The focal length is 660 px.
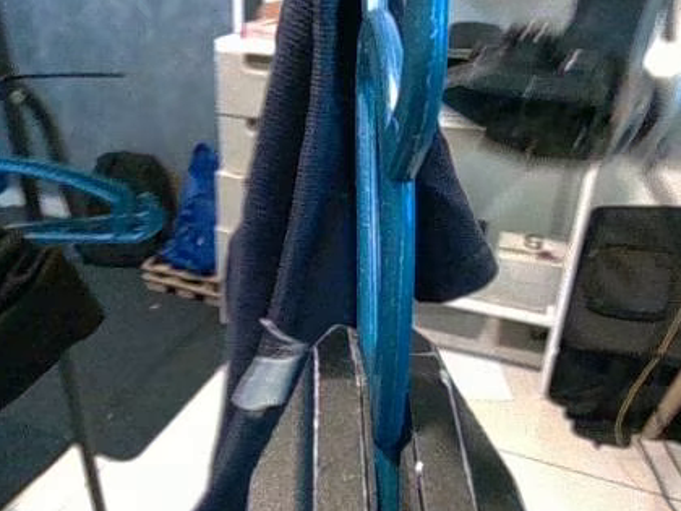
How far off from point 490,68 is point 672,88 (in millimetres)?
106

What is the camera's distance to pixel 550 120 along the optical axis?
0.30 metres

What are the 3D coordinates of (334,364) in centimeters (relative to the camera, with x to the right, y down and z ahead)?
(-0.1, 1.4, 8.5)

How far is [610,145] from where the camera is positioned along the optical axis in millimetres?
316

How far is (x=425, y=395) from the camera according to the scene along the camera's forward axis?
0.268ft

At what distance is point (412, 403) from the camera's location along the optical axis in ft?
0.26

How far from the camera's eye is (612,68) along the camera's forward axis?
0.30 meters

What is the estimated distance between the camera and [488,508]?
0.07 meters

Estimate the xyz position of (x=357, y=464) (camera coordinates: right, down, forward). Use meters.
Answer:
(0.002, 0.023, 0.072)

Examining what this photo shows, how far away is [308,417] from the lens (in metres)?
0.08

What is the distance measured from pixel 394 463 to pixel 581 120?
0.839ft

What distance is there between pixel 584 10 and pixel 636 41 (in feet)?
0.09

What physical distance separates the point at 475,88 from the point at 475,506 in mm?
249

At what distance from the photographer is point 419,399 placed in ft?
0.27

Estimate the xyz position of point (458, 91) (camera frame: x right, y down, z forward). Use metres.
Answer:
(0.052, -0.072, 0.297)

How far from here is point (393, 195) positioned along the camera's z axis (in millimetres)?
83
